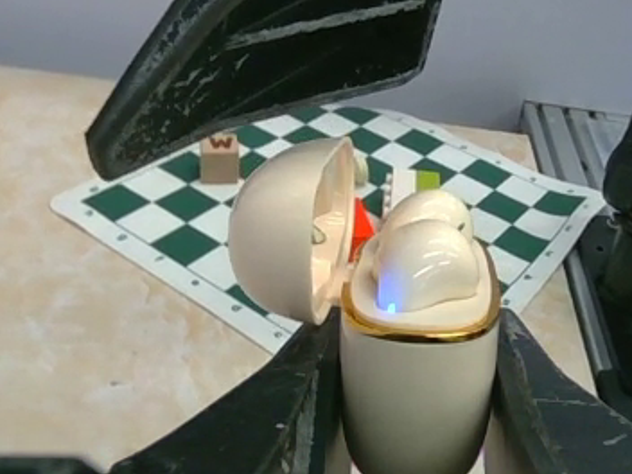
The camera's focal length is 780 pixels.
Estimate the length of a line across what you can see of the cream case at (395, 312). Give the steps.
Real size ≈ 5.3 cm
Endpoints: (289, 147), (480, 445)
Size in the image = sqrt((480 - 289)^2 + (445 - 147)^2) = 354 px
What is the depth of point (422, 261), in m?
0.106
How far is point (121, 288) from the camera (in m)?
0.523
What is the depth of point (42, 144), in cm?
64.5
